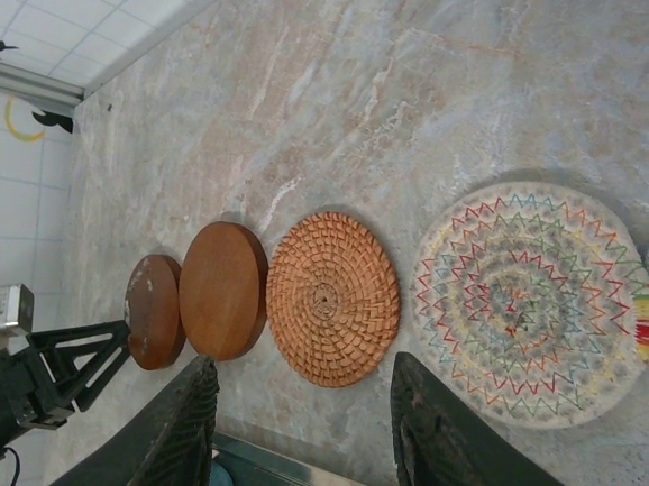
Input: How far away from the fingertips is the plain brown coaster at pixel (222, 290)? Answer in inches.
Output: 10.1 in.
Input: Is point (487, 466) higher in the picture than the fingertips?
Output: No.
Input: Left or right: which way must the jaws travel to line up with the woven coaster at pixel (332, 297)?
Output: Right.
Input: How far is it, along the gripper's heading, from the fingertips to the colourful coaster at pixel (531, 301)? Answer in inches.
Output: 3.4 in.
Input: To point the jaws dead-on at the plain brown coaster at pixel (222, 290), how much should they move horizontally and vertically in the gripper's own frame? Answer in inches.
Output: 2.4 in to the left, then 5.1 in down.
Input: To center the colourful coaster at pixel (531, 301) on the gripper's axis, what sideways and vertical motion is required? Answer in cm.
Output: 10.1 cm to the right, then 4.4 cm down.
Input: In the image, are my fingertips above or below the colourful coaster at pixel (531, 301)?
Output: Below.
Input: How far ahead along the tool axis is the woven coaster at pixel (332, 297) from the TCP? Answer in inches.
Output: 6.0 in.
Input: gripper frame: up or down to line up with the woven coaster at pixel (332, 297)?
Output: Down.
